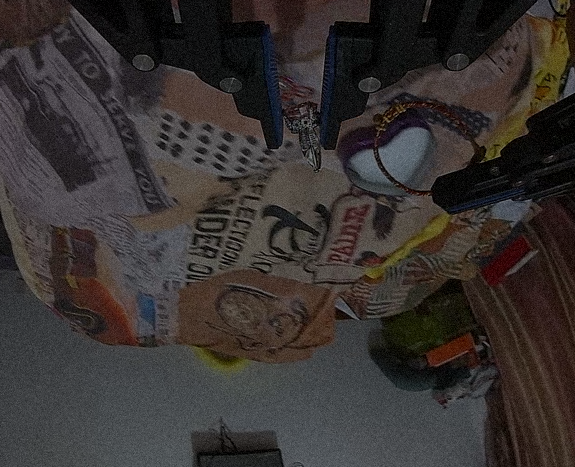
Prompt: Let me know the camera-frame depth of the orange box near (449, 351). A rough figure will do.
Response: 1.30 m

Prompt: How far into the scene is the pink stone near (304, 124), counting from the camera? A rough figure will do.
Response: 0.11 m

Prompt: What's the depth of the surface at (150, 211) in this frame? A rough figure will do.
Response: 0.28 m

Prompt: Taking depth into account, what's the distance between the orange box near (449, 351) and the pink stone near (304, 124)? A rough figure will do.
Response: 1.64 m

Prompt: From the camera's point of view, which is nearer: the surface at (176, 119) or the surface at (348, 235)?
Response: The surface at (176, 119)

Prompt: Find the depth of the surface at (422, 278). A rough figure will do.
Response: 1.05 m

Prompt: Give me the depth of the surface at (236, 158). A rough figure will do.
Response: 0.24 m

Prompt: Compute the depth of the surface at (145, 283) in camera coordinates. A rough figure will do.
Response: 0.45 m

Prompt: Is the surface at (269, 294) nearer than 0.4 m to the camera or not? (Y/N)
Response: N

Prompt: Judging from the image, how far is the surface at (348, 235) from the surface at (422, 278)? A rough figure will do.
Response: 0.80 m

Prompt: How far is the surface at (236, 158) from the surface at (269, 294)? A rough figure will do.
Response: 0.42 m

